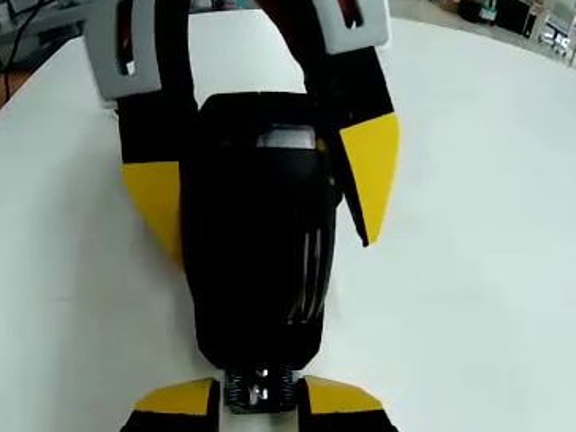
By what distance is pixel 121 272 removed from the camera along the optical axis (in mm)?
152

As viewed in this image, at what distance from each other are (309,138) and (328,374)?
95 mm

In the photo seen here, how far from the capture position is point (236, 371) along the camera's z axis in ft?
0.346

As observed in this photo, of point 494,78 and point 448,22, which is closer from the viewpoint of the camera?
point 494,78

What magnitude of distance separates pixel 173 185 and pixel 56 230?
120 mm

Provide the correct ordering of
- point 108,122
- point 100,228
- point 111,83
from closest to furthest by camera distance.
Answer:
point 111,83 < point 100,228 < point 108,122

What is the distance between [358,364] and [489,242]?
0.370 ft

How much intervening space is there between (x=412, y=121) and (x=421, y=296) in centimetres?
15.5

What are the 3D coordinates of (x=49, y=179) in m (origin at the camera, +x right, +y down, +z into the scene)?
(-0.168, -0.027, 0.193)

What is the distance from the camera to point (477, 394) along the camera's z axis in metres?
0.120

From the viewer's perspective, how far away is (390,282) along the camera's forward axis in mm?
157

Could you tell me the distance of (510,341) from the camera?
0.136m

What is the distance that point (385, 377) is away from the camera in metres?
0.127

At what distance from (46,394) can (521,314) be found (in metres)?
0.243

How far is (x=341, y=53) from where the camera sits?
3.67 inches

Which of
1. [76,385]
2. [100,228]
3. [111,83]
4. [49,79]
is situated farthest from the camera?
[49,79]

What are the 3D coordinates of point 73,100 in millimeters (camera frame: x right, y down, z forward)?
(-207, -115, 265)

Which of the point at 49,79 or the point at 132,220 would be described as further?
the point at 49,79

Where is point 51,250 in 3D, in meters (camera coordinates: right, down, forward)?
(-0.135, 0.020, 0.157)

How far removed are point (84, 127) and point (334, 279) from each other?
0.229m

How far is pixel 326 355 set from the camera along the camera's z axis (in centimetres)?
13.3

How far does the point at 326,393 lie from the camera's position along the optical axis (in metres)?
0.091

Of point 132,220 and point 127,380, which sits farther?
point 132,220
